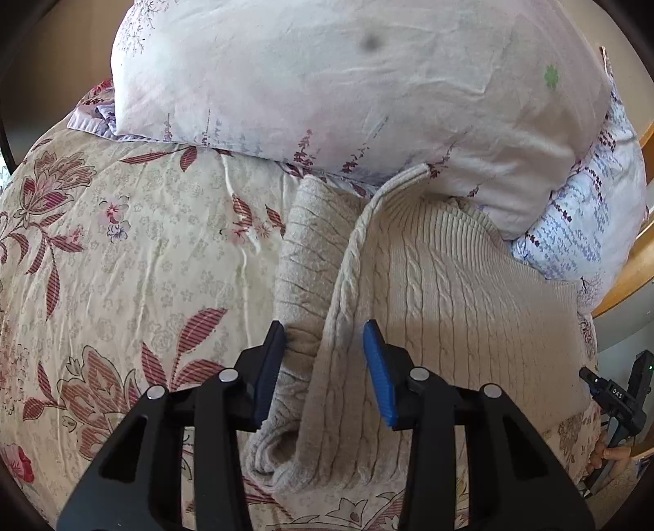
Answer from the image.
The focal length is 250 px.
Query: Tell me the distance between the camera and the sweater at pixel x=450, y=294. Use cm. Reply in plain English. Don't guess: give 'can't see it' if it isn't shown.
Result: The image puts the sweater at pixel x=450, y=294 at a depth of 17.0 centimeters.
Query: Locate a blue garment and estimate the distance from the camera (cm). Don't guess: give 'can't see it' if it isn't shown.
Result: can't see it
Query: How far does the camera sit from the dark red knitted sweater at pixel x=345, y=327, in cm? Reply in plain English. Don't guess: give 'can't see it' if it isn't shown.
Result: can't see it
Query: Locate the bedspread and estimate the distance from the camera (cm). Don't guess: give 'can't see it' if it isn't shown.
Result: x=123, y=262, 12.1 centimeters
